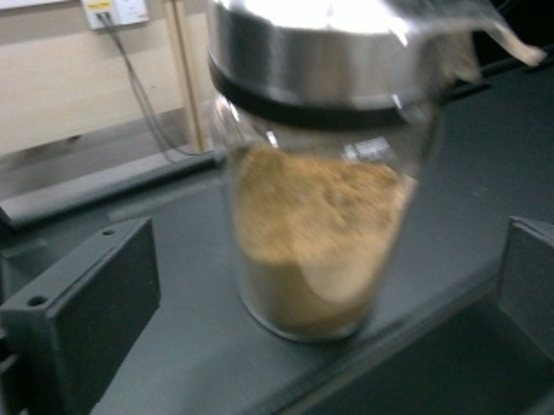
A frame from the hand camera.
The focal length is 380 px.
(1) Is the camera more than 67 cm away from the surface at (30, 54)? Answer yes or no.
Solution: Yes.
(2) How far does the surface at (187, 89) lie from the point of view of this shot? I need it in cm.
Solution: 202.6
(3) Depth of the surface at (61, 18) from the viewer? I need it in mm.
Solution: 1556
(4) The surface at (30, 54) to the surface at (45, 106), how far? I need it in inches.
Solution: 8.9
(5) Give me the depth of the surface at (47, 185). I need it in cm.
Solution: 169.9
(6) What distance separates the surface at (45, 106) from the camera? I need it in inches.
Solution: 67.4
